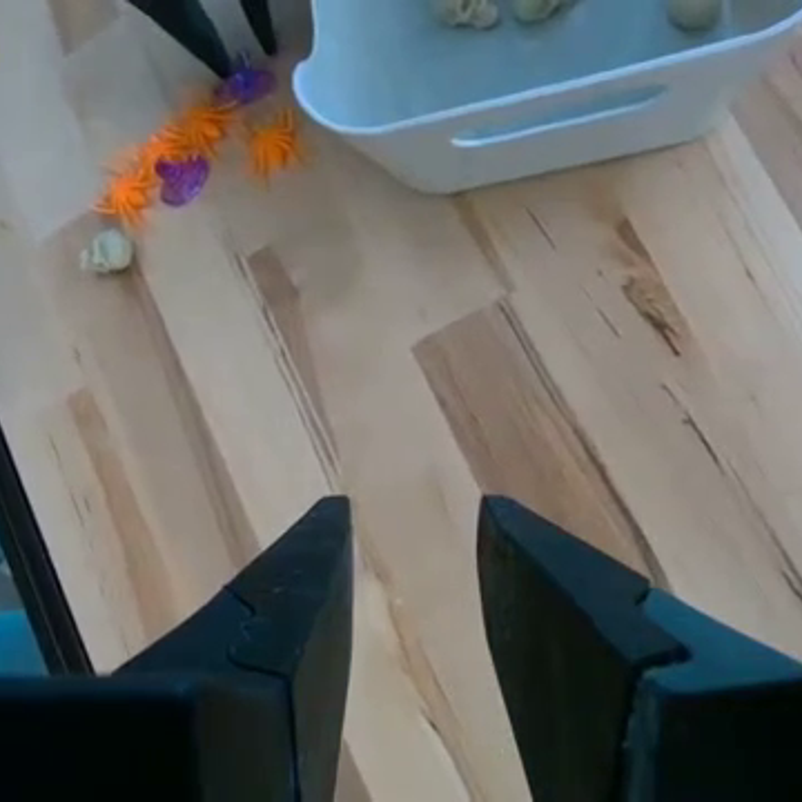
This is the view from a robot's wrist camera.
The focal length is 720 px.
1. How should I move — left/right, up/down — so the gripper aims at the orange spider at (270, 137)?
Left by 45 mm, then up by 54 mm
2. How should I move — left/right, up/down — so the gripper aims at the small purple trinket at (181, 174)?
Left by 83 mm, then up by 39 mm
3. Is the orange spider at (270, 137) still farther away than 100 mm along the line the tool tip is pointing? Return a boolean.
True
4. What is the depth gap between the gripper fingertips and the small purple trinket at (181, 174), along the approach direction only?
217 mm
